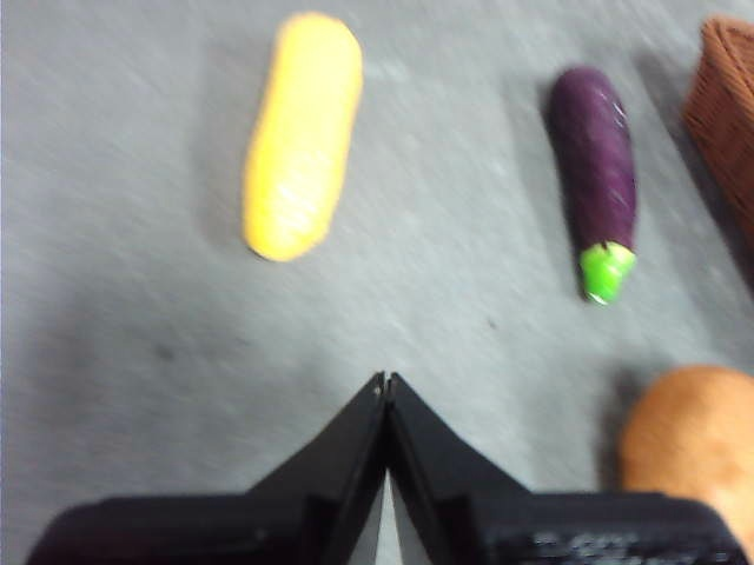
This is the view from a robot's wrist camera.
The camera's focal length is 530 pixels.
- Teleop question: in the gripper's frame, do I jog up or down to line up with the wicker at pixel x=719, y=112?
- up
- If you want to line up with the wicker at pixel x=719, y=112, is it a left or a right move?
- right
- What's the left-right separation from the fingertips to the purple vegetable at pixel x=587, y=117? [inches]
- 4.8in to the right
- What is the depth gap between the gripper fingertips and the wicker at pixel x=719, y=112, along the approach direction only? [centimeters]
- 28.2cm
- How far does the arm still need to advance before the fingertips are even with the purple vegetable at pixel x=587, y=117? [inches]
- 8.8in
